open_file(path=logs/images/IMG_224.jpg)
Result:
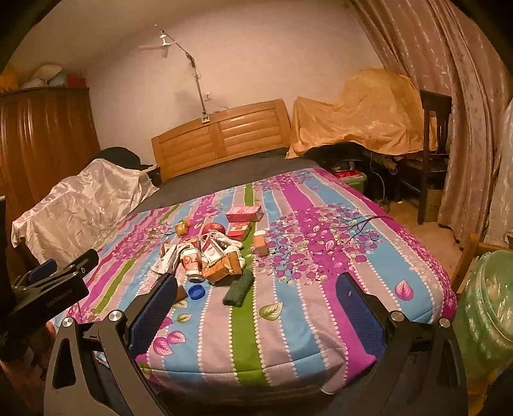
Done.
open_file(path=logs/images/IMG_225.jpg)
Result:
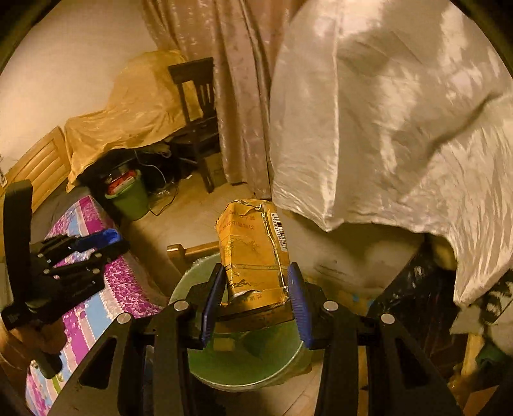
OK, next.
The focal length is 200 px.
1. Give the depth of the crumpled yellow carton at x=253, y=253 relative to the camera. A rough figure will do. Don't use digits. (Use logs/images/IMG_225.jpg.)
Thirteen centimetres
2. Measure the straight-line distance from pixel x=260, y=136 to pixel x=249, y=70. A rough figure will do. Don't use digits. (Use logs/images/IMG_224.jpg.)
Seventy-eight centimetres
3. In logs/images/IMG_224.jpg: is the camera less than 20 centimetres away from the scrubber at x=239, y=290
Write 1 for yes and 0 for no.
0
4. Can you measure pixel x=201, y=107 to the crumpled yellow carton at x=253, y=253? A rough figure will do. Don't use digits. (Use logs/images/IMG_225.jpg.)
One hundred thirty-one centimetres
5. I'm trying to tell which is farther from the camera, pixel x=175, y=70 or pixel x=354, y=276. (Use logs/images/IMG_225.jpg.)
Pixel x=175, y=70
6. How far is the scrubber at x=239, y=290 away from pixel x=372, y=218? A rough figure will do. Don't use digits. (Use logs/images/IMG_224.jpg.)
Forty-two centimetres
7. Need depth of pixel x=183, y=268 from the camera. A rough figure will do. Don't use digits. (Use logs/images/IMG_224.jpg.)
Fifty-two centimetres
